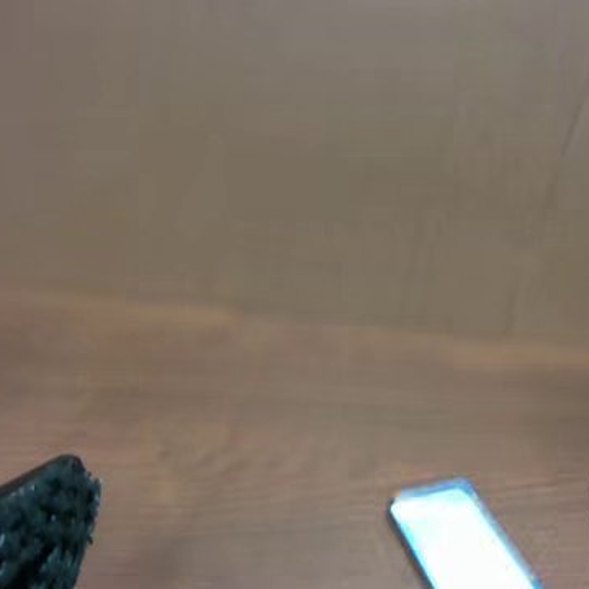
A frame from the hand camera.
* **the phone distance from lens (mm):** 397
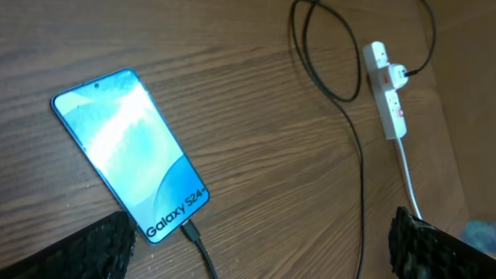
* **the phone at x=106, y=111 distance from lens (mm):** 245
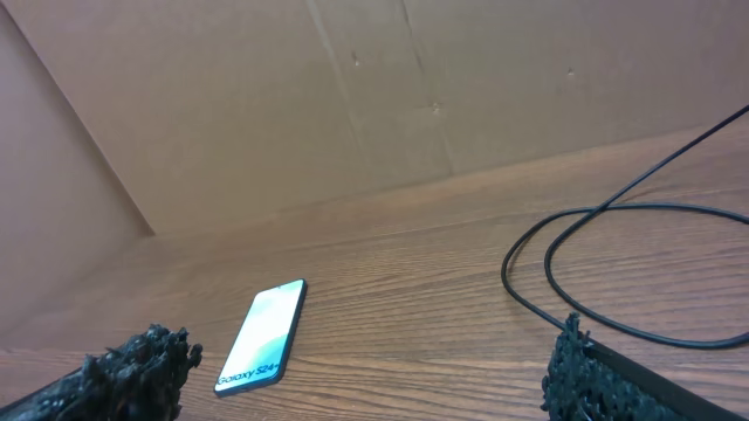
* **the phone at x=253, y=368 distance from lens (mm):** 384
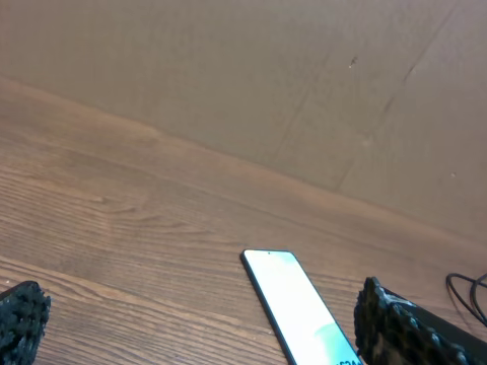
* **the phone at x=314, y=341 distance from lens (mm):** 311
